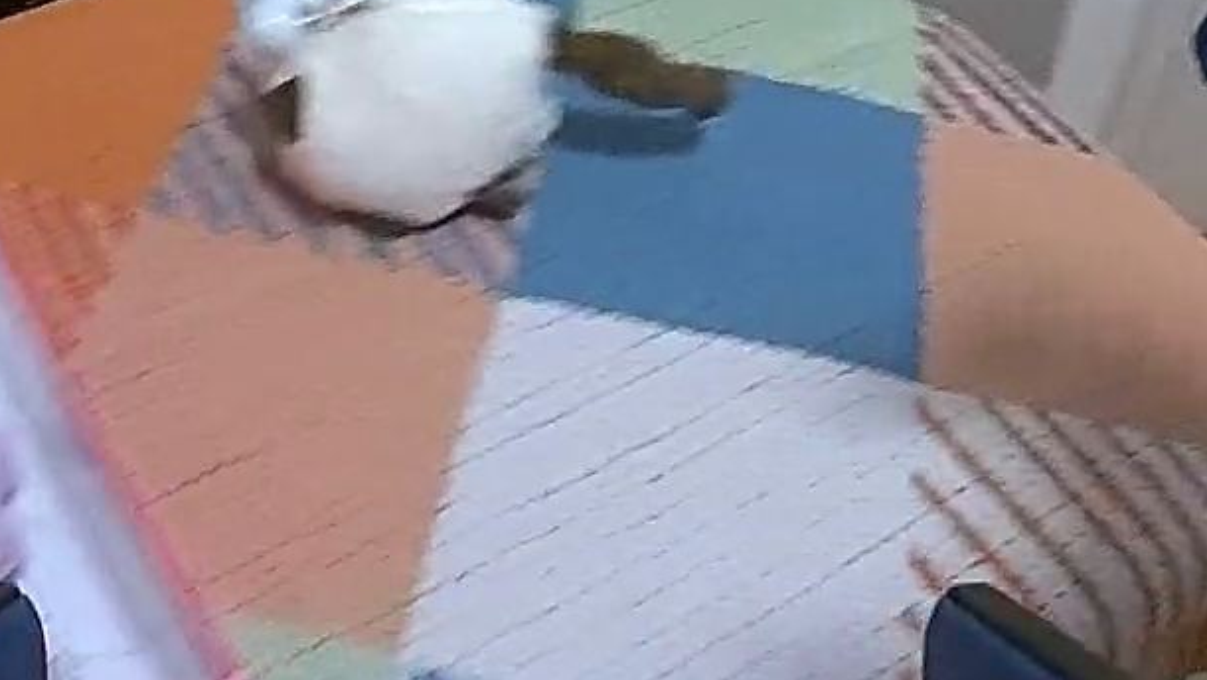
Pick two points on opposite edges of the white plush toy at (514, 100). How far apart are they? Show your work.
Physical span ≈ 13.6 cm
Edges: (264, 104), (726, 98)
Apparent span = √((726 − 264)² + (104 − 98)²) = 462 px
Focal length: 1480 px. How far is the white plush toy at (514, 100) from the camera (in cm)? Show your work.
Depth = focal length × physical span ÷ apparent span = 1480 × 13.6 ÷ 462 = 43.6 cm
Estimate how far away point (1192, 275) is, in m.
0.44
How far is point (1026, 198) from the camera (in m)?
0.46
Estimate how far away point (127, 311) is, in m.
0.42
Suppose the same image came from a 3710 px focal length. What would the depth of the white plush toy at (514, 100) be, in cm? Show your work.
Depth = focal length × physical span ÷ apparent span = 3710 × 13.6 ÷ 462 = 109.2 cm
